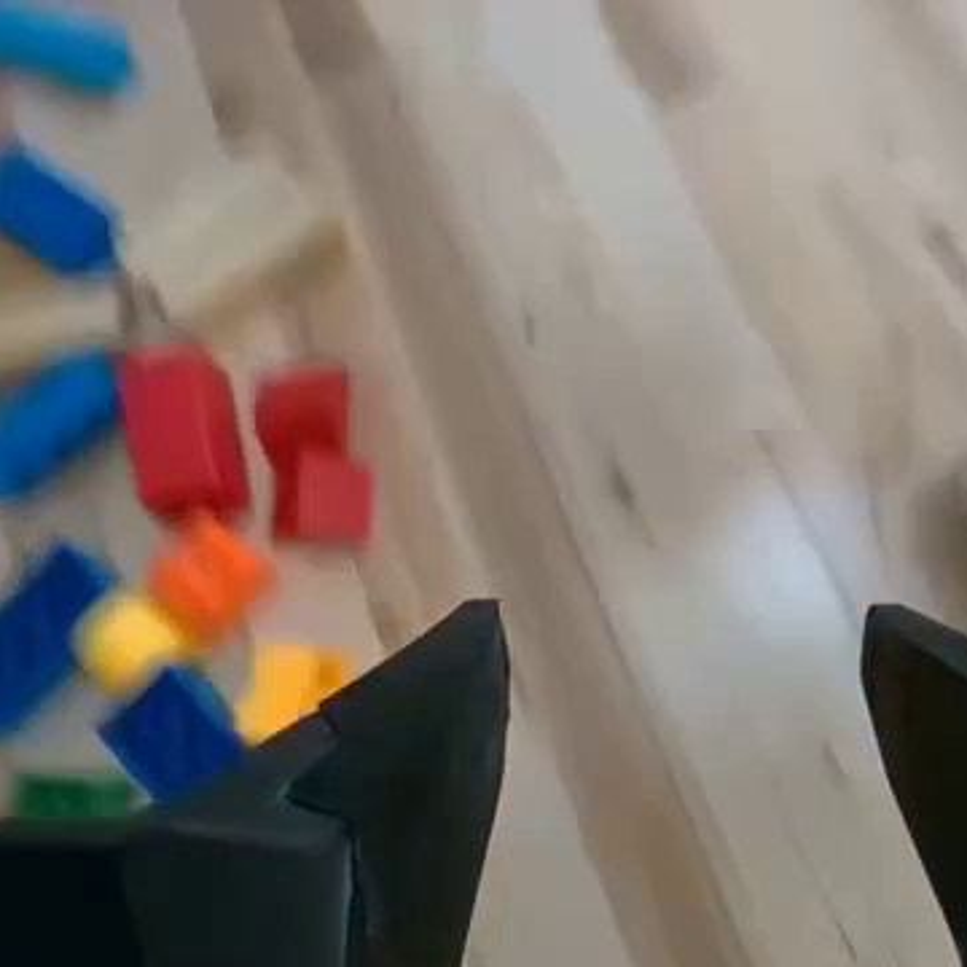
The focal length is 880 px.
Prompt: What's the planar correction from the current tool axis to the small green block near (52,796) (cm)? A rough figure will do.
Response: left: 20, then down: 14

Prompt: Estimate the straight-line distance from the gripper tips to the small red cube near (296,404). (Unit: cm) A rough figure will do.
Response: 26

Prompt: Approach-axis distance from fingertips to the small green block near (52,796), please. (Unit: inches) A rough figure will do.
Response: 5

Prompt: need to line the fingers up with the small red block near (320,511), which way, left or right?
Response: left

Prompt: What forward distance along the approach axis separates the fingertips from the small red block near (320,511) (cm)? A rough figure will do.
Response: 20

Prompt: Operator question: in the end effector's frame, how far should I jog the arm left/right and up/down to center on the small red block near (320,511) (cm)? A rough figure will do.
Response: left: 12, then down: 6

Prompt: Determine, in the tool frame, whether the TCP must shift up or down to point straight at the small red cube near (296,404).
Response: down

